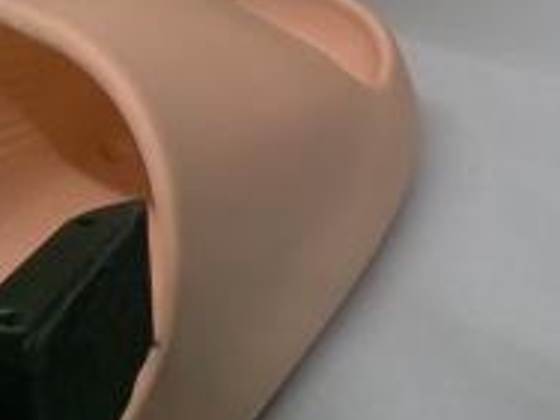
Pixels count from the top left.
Tell me the distance between the camera and the spot at (201, 373). (in inches)
Answer:
4.9 in
Using depth, how far is the spot at (16, 123) from the spot at (210, 269)? (in inches)
Answer:
3.4 in
Does the spot at (43, 272) or the spot at (55, 78) sit farther from the camera?
Answer:
the spot at (55, 78)
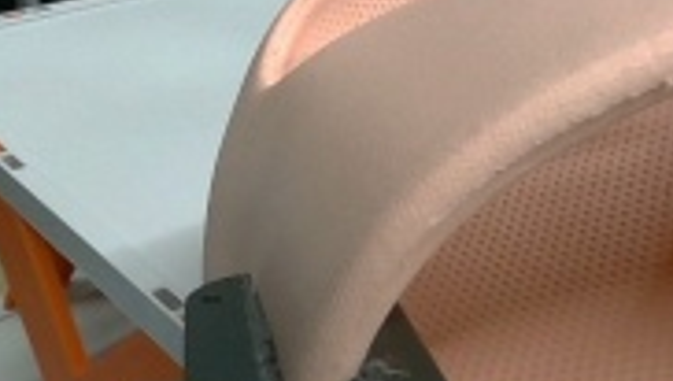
Tell me the distance between the camera and the spot at (316, 268). (in inches)
Answer:
3.5 in
Using depth, how far is the spot at (83, 1) from the spot at (671, 49)? (in inches)
Answer:
13.0 in
Does the spot at (589, 353) or the spot at (330, 142) sit farther from the camera?
Answer:
the spot at (589, 353)
